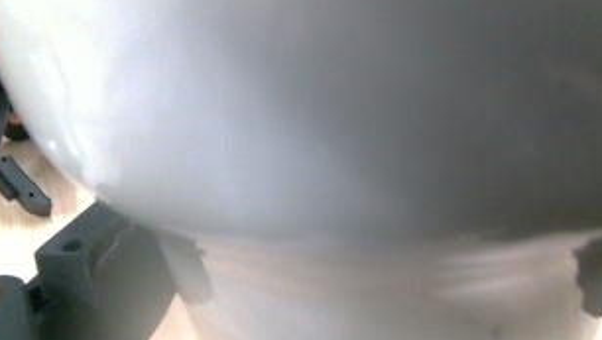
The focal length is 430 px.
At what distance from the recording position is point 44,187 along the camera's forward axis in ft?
1.04

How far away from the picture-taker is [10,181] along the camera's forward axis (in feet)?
0.87

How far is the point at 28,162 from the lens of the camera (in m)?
0.35

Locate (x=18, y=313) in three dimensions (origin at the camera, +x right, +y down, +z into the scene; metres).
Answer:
(-0.038, 0.019, 0.062)

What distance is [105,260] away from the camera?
0.228ft

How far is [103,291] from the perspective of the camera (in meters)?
0.07

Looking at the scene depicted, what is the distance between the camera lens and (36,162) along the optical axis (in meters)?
0.35

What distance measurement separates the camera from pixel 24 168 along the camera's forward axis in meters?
0.34

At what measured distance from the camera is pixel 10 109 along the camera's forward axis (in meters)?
0.32

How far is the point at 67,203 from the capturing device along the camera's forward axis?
0.30 m
